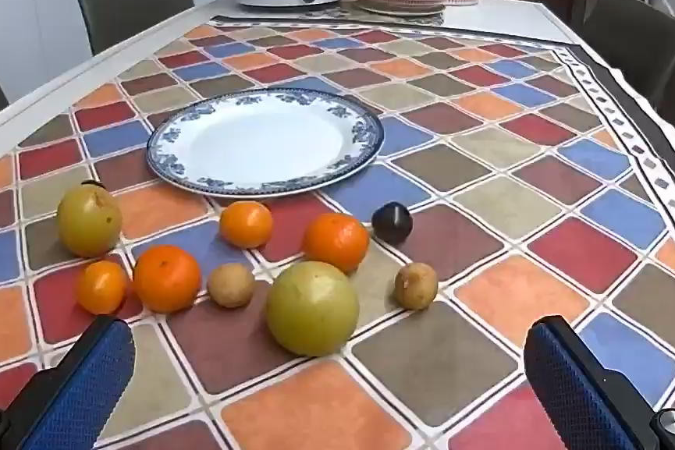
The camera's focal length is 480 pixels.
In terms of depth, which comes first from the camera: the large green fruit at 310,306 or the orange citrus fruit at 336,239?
the large green fruit
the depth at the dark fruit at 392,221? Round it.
0.32 metres
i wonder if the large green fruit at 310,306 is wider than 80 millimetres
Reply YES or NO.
NO
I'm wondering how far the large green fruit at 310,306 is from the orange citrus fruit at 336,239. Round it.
0.06 metres
